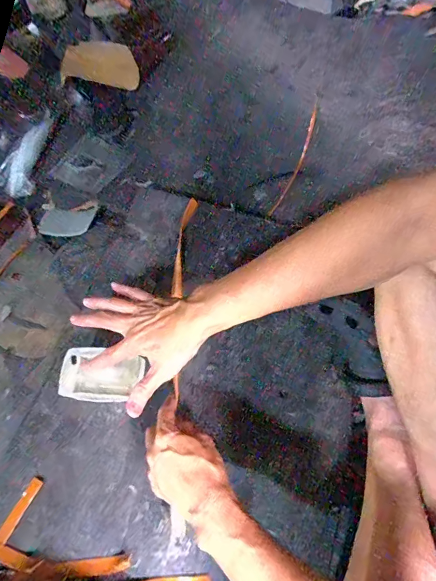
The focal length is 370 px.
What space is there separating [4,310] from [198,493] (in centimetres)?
44.5

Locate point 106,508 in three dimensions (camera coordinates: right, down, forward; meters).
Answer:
(-0.139, 0.272, 0.466)

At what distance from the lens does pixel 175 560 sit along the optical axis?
0.452 meters

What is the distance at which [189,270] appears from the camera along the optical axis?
56.9 cm

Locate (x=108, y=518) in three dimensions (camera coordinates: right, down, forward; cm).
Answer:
(-13.6, 28.3, 46.2)

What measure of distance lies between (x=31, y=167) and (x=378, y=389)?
0.676 metres

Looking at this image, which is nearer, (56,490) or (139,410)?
(139,410)

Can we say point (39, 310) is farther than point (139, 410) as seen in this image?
Yes

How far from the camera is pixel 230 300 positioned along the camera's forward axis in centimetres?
38.7

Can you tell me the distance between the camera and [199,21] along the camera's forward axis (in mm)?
724

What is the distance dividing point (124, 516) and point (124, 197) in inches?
19.07

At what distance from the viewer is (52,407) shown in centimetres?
50.7

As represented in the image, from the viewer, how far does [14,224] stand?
0.671 metres

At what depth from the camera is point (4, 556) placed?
1.475 feet

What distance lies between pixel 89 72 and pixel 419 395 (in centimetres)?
77.7

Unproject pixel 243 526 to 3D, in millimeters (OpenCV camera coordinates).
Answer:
(23, 216, 341)

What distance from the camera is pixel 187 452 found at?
0.398 meters

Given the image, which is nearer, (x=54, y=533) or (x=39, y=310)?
(x=54, y=533)

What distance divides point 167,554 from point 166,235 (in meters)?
0.428

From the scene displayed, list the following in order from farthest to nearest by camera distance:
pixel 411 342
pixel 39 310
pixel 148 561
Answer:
pixel 39 310 → pixel 148 561 → pixel 411 342

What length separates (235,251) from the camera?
0.566m

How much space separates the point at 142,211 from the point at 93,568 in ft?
1.609

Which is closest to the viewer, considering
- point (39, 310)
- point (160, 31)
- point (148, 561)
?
point (148, 561)
